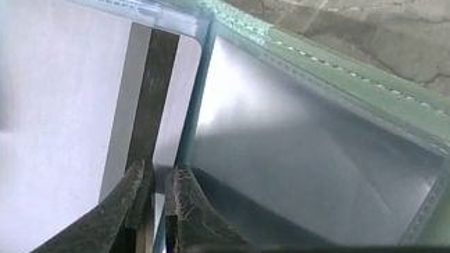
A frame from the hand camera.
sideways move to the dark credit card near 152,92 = 0.2 in to the left.
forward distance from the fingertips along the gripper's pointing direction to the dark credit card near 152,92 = 0.5 in.
